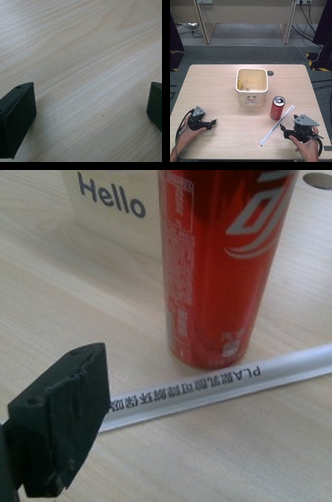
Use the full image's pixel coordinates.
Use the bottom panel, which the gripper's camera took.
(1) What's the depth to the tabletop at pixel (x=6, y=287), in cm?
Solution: It's 25.3 centimeters away.
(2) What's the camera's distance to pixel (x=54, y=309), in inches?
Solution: It's roughly 9.3 inches from the lens.
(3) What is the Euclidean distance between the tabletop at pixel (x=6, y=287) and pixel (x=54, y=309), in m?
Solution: The distance is about 0.051 meters.
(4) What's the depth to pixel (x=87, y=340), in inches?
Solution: Maybe 8.5 inches.
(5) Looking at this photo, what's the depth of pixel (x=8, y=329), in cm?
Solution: Depth: 22.5 centimeters.
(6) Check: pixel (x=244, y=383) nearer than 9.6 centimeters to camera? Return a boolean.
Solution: false
